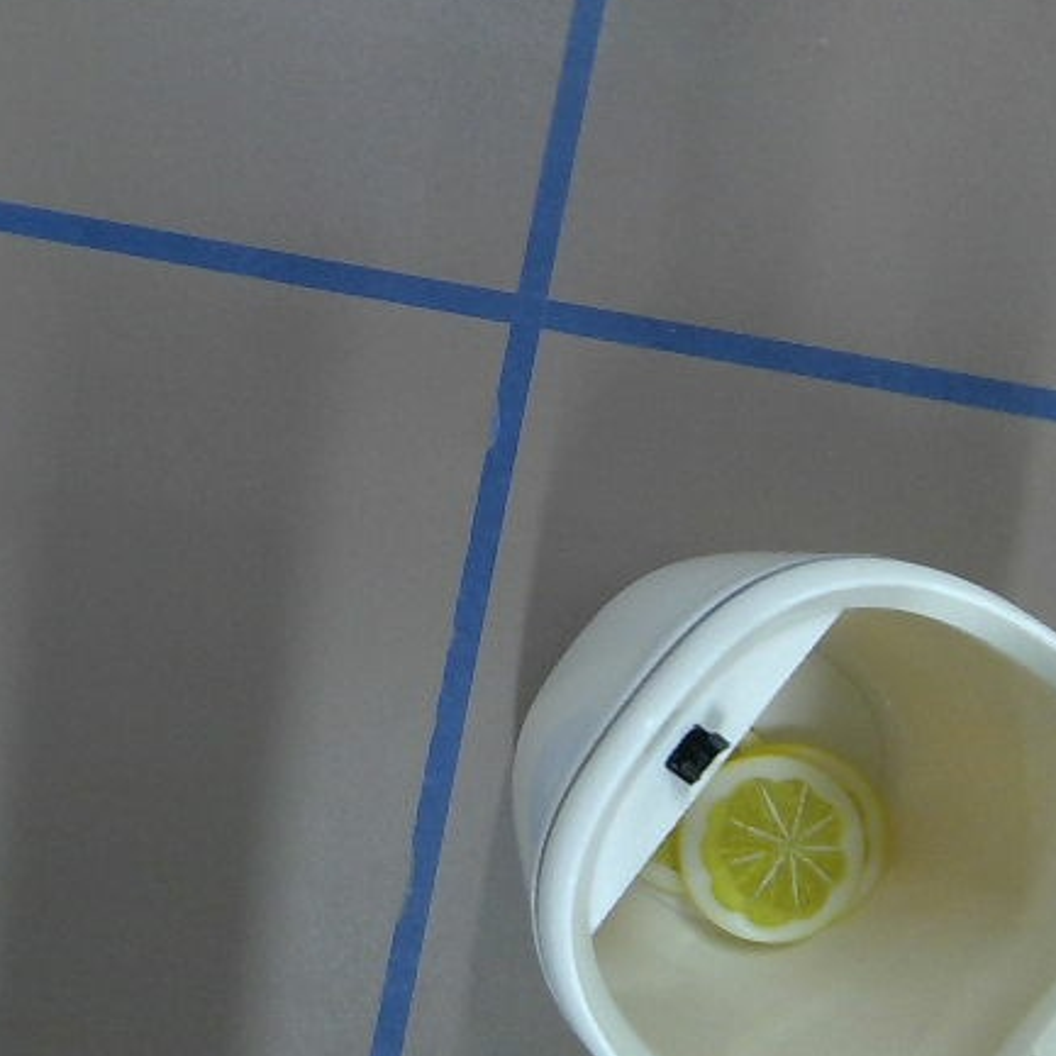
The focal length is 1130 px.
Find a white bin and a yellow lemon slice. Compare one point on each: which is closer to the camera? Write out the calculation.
White bin: pixel (988, 966), depth ≈ 29.6 cm
Yellow lemon slice: pixel (771, 845), depth ≈ 35.3 cm
Depths: 29.6 < 35.3
Answer: white bin
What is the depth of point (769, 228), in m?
0.37
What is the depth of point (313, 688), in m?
0.38
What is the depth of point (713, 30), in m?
0.37
